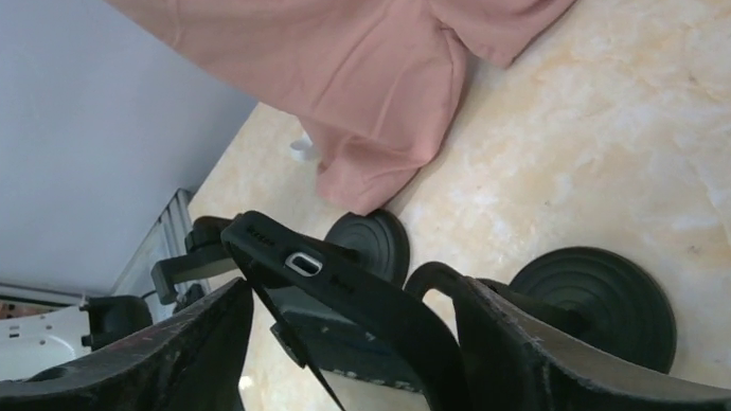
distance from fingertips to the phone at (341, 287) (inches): 1.6
